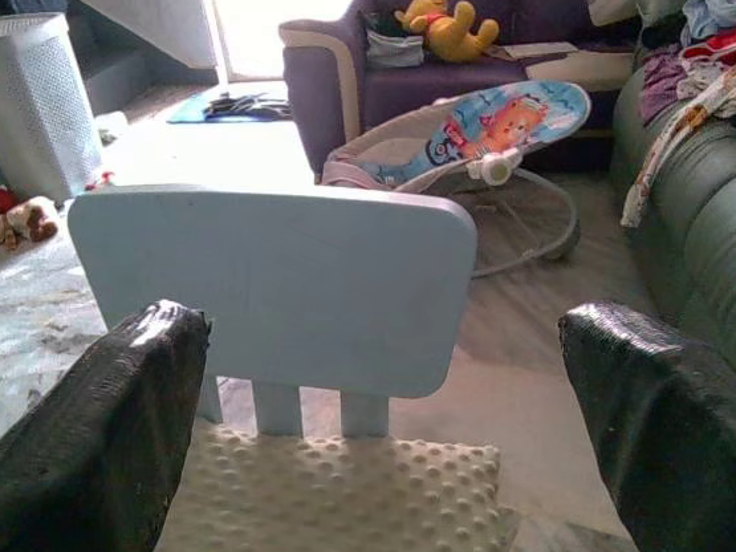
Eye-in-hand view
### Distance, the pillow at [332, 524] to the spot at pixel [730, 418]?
44.4 centimetres

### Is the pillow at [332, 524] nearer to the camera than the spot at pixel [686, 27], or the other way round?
the pillow at [332, 524]

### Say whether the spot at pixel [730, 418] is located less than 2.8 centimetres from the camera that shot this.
no

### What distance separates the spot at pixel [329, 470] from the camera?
49.9 centimetres

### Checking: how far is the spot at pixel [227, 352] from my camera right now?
53.0 centimetres

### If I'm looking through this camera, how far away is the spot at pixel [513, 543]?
86.9 centimetres

